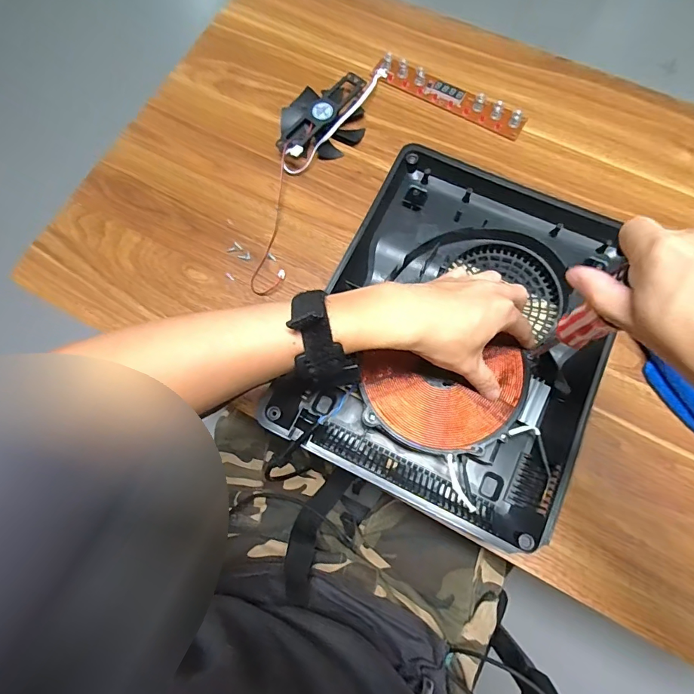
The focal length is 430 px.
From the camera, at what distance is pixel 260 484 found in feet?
1.952

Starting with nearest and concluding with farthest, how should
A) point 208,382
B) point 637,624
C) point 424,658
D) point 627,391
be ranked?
point 208,382, point 637,624, point 627,391, point 424,658

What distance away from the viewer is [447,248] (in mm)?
469

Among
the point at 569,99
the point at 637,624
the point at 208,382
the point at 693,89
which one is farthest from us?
the point at 693,89

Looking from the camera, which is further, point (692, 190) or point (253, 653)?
point (692, 190)

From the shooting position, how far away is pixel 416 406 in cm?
40.2

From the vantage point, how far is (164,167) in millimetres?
550

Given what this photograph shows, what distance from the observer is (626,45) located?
1.944 m

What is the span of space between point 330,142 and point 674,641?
0.623 m

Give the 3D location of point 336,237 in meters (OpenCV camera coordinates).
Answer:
(-0.012, -0.129, 0.510)

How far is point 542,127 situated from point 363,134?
0.228m

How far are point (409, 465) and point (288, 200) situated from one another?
1.098 feet

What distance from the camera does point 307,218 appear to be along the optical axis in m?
0.516

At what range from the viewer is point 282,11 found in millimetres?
594

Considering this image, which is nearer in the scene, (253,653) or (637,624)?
(253,653)

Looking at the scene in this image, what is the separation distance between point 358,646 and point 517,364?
1.045 feet

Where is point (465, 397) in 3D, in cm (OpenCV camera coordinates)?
(10.9, 4.6, 40.1)

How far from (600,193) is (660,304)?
0.387 metres

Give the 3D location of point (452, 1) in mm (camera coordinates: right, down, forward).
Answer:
(473, -1556, 1952)

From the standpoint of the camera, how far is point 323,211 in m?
0.518

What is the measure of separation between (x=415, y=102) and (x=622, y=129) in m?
0.261

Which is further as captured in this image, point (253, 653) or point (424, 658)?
point (424, 658)

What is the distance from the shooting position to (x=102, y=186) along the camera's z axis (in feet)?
1.720
